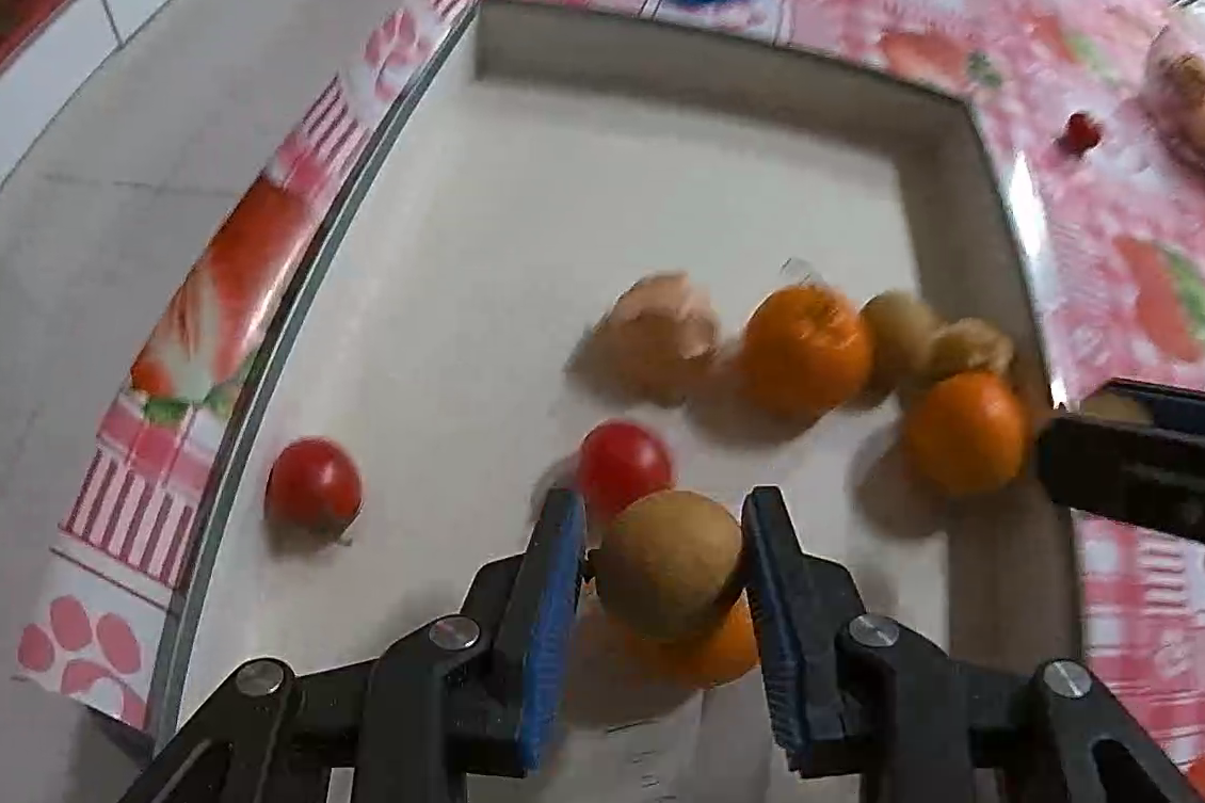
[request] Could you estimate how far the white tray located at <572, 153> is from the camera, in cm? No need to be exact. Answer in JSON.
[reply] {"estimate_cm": 23}
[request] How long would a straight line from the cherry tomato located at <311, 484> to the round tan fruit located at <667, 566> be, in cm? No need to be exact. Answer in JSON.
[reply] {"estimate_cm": 9}
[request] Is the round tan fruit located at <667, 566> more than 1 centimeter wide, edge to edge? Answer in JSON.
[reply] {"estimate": true}
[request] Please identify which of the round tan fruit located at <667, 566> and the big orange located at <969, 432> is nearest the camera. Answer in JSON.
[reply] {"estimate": "round tan fruit"}
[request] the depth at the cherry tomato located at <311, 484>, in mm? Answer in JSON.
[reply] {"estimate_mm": 137}
